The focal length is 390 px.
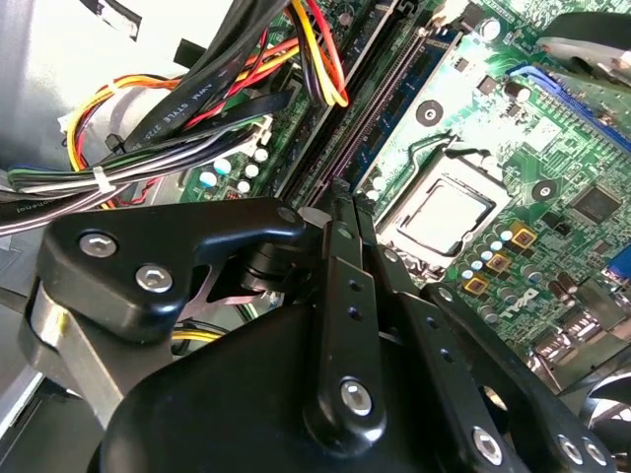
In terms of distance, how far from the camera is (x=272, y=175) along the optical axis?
6.95 inches

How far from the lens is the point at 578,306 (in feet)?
0.77

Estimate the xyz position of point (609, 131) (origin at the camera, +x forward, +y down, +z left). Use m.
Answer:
(0.166, -0.044, -0.127)

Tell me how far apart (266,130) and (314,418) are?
0.12 m

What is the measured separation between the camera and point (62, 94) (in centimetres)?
18.0

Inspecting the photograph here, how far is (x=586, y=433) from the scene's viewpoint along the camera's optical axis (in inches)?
3.35

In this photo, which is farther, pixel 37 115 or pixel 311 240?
pixel 37 115

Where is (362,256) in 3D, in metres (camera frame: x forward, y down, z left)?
(0.125, 0.007, -0.015)

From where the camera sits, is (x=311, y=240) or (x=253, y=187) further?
(x=253, y=187)

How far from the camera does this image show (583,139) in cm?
18.0

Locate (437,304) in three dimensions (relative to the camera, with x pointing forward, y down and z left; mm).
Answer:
(113, 20, -36)

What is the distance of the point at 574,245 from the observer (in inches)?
8.33

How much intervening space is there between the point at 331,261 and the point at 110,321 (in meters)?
0.05

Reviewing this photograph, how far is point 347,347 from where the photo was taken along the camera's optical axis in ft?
0.24

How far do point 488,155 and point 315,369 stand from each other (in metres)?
0.15

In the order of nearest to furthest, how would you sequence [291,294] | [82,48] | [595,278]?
[291,294], [82,48], [595,278]

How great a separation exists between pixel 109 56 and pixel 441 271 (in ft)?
0.64

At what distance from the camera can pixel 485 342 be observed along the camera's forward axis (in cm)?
10.5

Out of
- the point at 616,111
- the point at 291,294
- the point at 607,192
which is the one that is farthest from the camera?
the point at 607,192

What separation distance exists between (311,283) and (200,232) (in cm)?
3.1

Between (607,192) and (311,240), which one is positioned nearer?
(311,240)

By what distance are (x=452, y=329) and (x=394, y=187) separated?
0.10 meters

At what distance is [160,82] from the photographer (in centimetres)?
14.0
